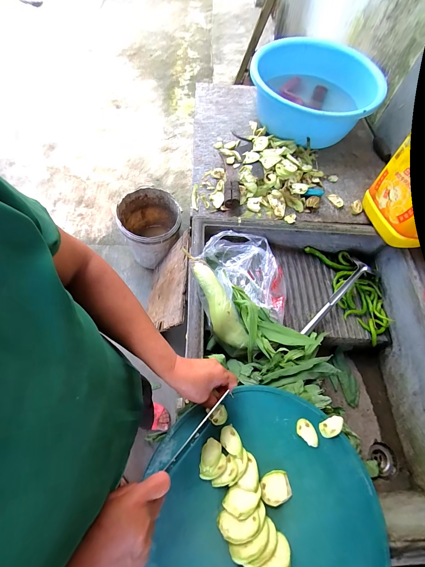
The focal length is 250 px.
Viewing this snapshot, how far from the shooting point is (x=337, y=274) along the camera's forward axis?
662 mm

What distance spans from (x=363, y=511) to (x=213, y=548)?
8.96 inches

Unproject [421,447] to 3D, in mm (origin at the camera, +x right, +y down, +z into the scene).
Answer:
(453, 355, 536)

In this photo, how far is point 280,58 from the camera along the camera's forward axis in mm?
785

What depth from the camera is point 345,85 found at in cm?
86.1

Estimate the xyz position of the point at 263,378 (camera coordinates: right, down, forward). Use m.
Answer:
(0.098, 0.183, 0.478)

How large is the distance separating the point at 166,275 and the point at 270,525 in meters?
0.91

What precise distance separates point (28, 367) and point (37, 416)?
34 mm

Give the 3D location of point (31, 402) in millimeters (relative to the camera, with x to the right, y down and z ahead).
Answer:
(-124, 81, 169)

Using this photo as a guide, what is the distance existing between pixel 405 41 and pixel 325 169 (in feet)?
1.44

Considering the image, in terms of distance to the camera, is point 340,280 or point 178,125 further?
point 178,125

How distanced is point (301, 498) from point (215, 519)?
0.431 ft

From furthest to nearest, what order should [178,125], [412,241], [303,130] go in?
[178,125] > [303,130] > [412,241]

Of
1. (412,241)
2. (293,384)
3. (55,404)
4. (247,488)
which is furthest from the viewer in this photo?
(412,241)

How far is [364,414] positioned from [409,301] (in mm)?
295

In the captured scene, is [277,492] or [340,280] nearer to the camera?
[277,492]

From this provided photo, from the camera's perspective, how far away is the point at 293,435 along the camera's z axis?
402 millimetres

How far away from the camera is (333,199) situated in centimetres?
68.8

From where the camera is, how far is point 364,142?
79.9cm

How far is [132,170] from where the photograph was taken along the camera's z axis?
1733 millimetres

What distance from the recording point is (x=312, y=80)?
0.85 m

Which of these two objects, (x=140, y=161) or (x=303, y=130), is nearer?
(x=303, y=130)

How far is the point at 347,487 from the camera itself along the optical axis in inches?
14.97
